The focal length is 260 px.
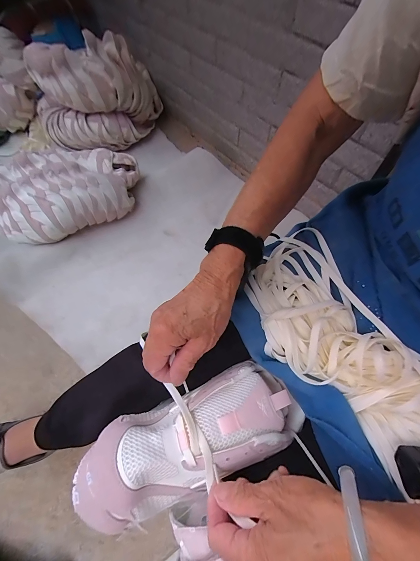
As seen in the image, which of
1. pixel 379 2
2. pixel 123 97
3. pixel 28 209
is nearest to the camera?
pixel 379 2

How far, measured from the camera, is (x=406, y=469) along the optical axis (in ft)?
0.700

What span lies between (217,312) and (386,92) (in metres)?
0.241

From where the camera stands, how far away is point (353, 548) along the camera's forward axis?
0.153 m

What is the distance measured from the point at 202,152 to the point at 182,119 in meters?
0.216

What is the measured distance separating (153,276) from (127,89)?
0.668 meters

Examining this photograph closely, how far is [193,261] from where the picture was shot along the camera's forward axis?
76.2cm

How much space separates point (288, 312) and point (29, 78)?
125.5cm

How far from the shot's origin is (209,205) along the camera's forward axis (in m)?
0.880

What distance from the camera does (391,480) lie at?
22.7cm

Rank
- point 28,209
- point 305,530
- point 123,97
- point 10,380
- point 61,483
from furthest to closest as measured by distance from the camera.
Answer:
point 123,97
point 28,209
point 10,380
point 61,483
point 305,530

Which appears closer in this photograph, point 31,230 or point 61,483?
point 61,483

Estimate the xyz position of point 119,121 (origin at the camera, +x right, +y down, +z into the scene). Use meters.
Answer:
(-0.331, -0.581, 0.956)

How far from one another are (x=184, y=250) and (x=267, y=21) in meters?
0.565

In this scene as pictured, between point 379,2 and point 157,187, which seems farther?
point 157,187

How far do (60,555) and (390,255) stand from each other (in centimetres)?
75.5

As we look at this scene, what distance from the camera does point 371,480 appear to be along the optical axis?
0.744ft

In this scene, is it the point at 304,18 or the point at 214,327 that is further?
the point at 304,18

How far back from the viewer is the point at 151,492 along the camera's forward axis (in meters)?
0.246

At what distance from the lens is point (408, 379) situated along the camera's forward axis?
0.840ft

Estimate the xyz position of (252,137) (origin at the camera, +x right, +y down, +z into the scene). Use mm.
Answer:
(138, -462, 846)

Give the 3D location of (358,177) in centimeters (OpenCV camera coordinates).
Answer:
(35.9, -25.0, 63.1)

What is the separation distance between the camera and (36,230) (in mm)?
735
